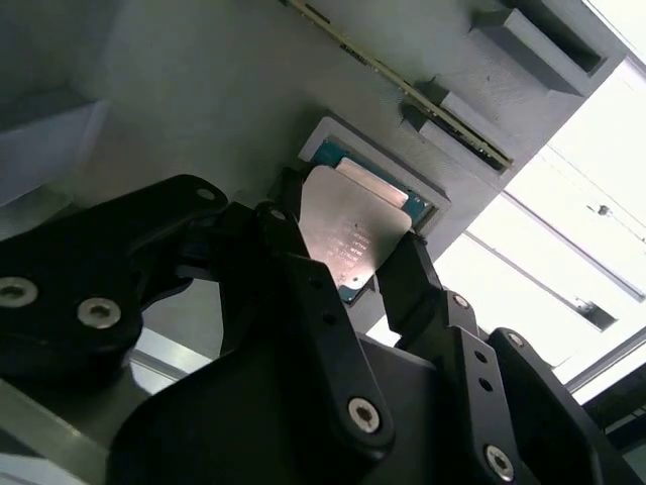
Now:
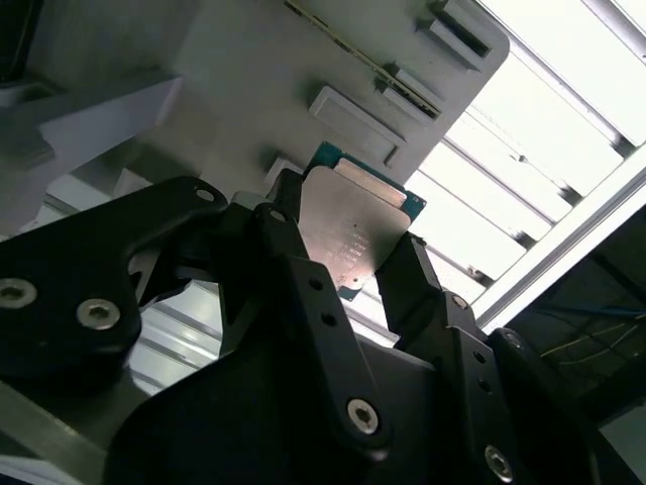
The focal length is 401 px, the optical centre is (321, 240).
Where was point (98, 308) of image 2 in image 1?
on the gripper
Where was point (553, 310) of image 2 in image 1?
hidden
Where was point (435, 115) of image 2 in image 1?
[502, 166]
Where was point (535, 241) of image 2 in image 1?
[613, 320]
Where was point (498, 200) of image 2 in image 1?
[566, 266]
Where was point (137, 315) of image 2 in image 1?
on the gripper
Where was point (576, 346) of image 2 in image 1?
hidden
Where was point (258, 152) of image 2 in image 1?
hidden
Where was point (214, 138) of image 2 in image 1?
hidden
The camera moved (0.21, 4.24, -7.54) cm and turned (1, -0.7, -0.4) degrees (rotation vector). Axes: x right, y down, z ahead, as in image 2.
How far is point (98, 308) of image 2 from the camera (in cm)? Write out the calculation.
In image 1: it moves with the camera, so can't triangulate
Estimated depth ≈ 6.3 cm
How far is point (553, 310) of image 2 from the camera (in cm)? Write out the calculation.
In image 1: hidden, so can't triangulate
Estimated depth ≈ 125.1 cm
